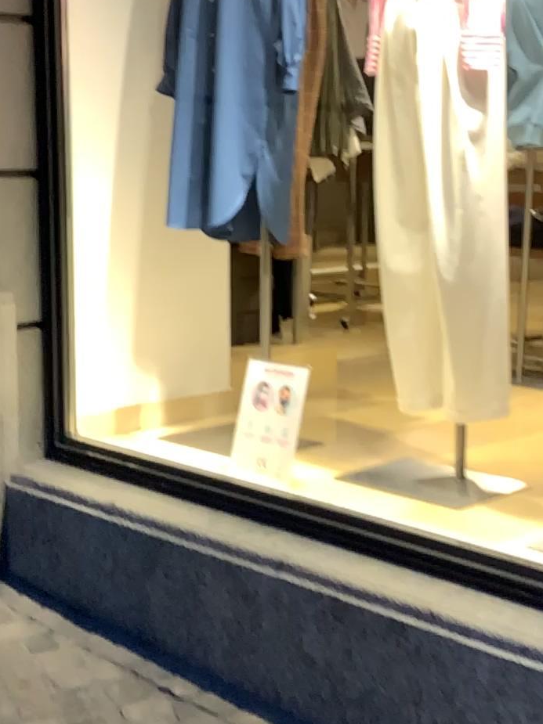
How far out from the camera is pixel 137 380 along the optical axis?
3.80 metres

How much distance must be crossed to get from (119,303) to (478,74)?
137 centimetres

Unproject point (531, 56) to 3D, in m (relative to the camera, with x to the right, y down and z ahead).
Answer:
(0.92, -1.08, 4.34)

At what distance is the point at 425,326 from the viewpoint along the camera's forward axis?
305cm

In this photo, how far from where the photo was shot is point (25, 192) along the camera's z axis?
131 inches

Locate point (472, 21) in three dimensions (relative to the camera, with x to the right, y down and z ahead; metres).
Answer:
(0.45, -0.77, 2.77)

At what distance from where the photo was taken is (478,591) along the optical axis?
242cm

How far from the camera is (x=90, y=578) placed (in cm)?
315

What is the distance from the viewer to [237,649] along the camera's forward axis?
279cm

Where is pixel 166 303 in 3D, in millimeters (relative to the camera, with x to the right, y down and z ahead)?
(-315, -178, 3792)

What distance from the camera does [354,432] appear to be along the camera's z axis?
3601mm

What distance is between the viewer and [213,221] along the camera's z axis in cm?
338

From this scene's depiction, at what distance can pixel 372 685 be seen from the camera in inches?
98.1
